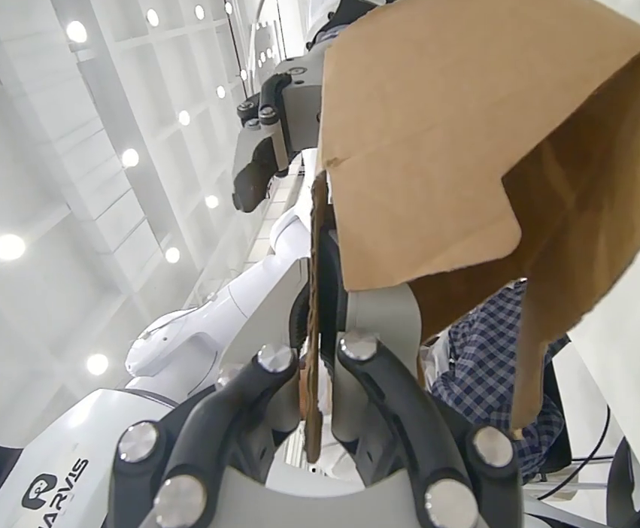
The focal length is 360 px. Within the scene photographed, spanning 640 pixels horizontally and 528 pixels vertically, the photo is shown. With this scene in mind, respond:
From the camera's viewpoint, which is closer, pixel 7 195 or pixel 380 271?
pixel 380 271

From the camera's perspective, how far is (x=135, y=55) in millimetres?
4653

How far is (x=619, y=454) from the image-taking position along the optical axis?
2.111 feet

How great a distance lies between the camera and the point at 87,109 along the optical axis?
4.232m

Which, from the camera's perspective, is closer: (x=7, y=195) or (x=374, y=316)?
(x=374, y=316)

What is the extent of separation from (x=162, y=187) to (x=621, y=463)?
5.476 m

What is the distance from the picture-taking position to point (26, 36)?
11.707ft

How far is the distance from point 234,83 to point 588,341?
7547mm

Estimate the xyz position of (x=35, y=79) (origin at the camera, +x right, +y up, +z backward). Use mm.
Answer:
(-3032, 1955, -3688)

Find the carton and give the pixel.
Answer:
(463,138)

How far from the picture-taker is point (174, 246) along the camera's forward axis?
18.035 ft

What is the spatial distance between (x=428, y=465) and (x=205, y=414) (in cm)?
4.4

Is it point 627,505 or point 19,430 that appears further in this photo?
point 19,430

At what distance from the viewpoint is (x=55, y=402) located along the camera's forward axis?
3984 millimetres

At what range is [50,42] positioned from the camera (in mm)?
3811

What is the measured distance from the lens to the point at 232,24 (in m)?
6.507

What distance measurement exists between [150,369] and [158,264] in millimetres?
5063

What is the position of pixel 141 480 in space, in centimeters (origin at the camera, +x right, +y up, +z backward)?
(-3.2, -3.9, -6.4)
